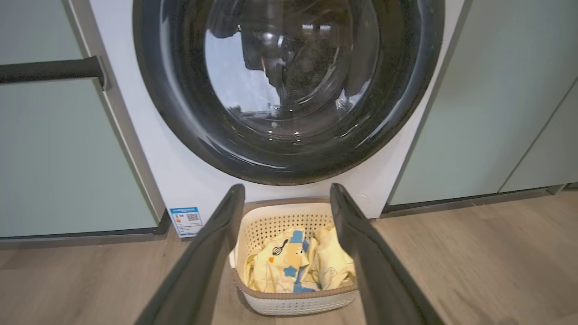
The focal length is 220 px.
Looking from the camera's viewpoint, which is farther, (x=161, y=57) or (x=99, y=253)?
(x=99, y=253)

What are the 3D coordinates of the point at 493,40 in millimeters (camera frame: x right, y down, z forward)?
(399, -226, 405)

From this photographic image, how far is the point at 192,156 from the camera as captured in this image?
464 millimetres

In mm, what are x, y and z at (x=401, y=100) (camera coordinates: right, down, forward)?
(210, -105, 407)

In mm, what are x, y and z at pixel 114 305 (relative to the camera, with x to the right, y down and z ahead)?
(-413, 355, 507)

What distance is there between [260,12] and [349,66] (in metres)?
0.178

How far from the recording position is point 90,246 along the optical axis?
63.4 centimetres

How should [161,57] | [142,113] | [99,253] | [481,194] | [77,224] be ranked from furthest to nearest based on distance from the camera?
[481,194]
[99,253]
[77,224]
[142,113]
[161,57]

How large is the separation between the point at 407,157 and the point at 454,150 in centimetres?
13.5

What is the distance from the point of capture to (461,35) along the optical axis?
0.391m

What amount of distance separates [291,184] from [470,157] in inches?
19.91

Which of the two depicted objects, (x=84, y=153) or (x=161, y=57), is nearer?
(x=161, y=57)

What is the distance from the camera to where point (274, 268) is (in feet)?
1.586

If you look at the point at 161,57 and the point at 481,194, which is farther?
the point at 481,194

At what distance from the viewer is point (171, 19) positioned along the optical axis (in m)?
0.307

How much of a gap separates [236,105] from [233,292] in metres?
0.434

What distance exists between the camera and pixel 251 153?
0.448 meters

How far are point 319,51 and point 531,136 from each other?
2.215ft

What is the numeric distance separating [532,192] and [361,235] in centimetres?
119.8

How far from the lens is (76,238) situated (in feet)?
2.086

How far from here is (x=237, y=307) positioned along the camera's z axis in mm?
499

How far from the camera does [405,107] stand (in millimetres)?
411

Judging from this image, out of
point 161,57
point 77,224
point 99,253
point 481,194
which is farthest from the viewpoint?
point 481,194
